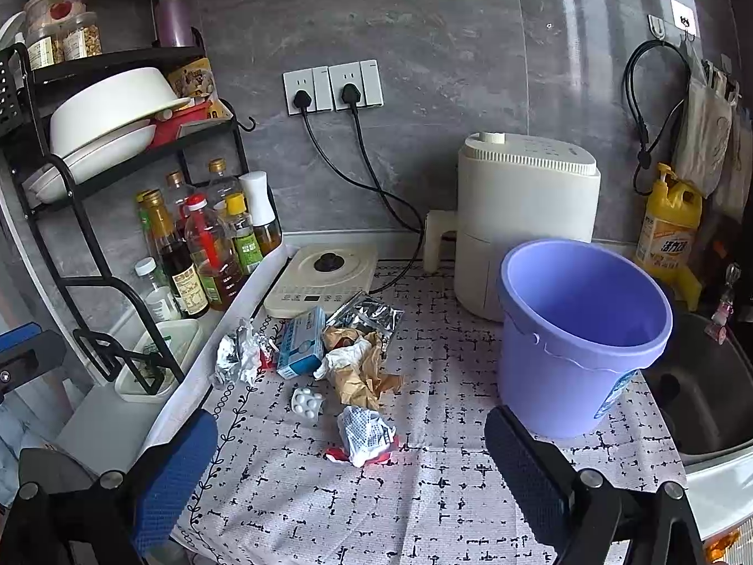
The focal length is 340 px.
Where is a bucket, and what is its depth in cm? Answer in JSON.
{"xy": [585, 317], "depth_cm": 36.3}
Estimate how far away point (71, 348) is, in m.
0.45
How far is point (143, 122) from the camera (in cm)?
33.4
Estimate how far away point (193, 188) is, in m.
0.60
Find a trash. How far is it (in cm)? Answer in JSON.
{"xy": [237, 362], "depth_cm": 44.4}
